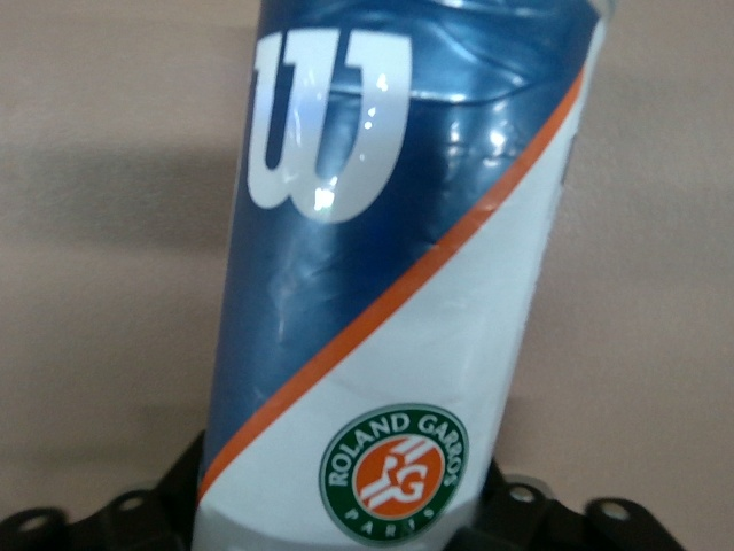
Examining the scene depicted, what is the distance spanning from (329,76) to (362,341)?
1.73 inches

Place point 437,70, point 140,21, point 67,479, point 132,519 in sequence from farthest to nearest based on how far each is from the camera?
point 67,479 > point 140,21 > point 132,519 > point 437,70

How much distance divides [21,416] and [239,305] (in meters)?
0.13

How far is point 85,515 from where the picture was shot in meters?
0.16

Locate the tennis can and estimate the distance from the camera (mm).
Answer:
(390, 288), 75 mm

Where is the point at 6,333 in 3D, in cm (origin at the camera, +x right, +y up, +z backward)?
(-12.4, -1.9, -15.0)

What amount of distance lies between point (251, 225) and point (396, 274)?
0.092 feet

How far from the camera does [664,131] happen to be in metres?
0.14

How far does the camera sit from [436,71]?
6.9 centimetres

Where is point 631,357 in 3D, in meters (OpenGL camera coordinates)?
(0.089, -0.027, -0.150)

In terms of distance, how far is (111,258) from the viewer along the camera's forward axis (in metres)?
0.14

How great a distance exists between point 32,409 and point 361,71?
166 millimetres

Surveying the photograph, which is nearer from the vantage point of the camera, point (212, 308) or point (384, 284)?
point (384, 284)

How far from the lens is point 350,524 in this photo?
8.5cm

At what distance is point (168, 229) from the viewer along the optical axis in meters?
0.14

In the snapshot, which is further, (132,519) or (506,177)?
(132,519)

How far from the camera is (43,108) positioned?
13.6cm

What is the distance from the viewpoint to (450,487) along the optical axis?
8.8 cm
